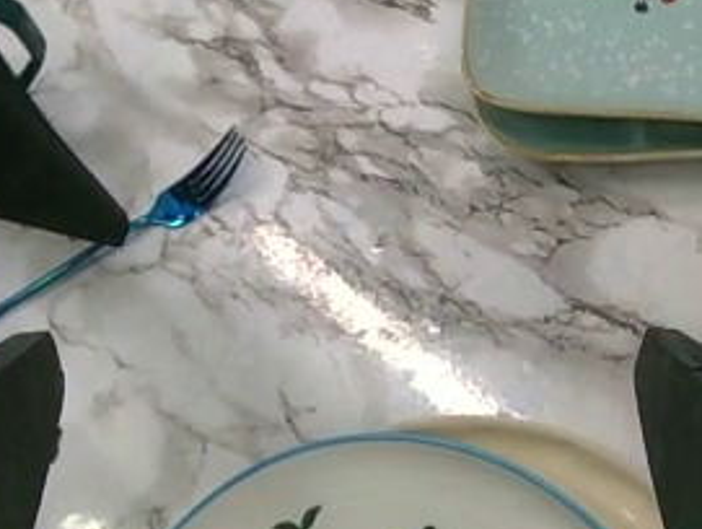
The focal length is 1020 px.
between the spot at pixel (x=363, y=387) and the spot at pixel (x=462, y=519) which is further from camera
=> The more distant is the spot at pixel (x=363, y=387).
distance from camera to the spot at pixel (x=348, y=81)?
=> I'd estimate 0.492 metres.
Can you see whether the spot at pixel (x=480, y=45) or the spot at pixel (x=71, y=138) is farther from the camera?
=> That's the spot at pixel (x=71, y=138).
